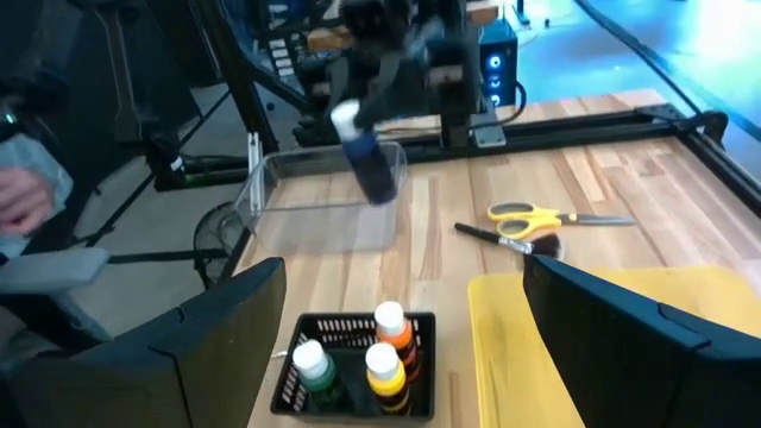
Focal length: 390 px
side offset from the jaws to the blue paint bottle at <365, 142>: 2cm to the left
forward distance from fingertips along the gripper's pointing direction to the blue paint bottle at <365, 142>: 24cm
